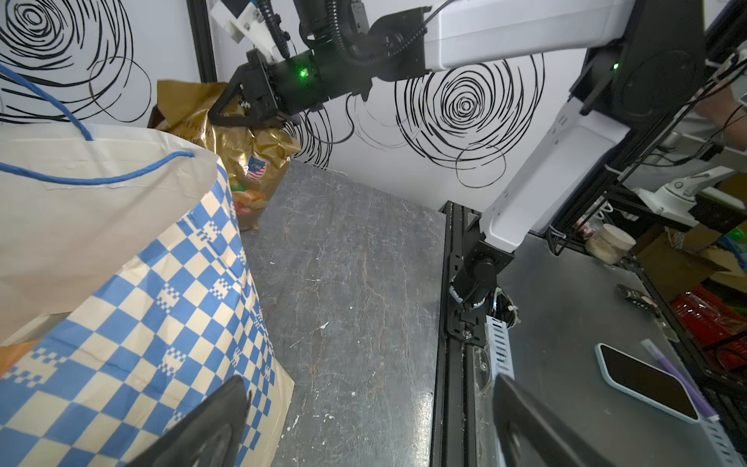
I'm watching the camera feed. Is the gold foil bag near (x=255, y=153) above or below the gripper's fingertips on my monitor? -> above
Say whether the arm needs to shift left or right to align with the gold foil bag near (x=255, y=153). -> left
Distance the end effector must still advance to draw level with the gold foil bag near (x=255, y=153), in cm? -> 31.4
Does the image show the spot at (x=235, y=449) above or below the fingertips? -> below
